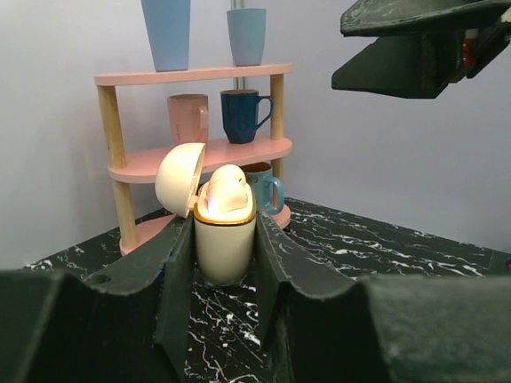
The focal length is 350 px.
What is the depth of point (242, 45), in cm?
69.0
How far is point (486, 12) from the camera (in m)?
0.172
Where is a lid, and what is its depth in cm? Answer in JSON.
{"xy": [178, 176], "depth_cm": 12.8}
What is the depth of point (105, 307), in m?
0.044
